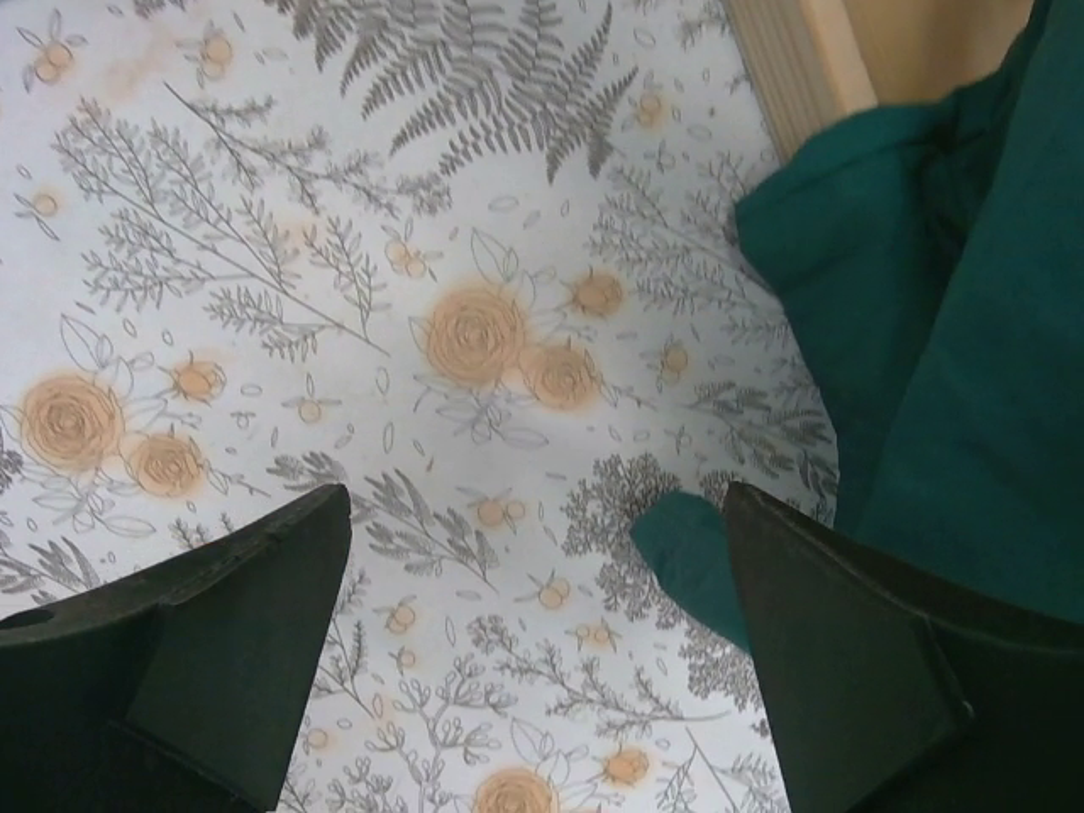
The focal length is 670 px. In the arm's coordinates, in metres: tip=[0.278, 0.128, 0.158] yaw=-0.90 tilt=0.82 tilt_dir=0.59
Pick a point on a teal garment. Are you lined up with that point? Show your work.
Teal garment: pixel (856, 232)
Where the gripper would land, going straight down: (512, 438)
Gap right in the picture ≈ 0.127 m
Gap up in the picture ≈ 0.081 m
Picture right, in the arm's axes = (cos(yaw), sin(yaw)) = (cos(-0.90), sin(-0.90)) = (0.622, -0.783)
Picture up, in the arm's axes = (-sin(yaw), cos(yaw)) = (0.783, 0.622)
Move = gap right × picture right + gap up × picture up = 0.127 × (0.622, -0.783) + 0.081 × (0.783, 0.622) = (0.142, -0.049) m
New position = tip + move = (0.278, 0.128) + (0.142, -0.049) = (0.420, 0.079) m
Distance to move = √(0.142² + (-0.049)²) = 0.150 m
Lined up (within 0.02 m)? 0.150 ≥ 0.02, so no
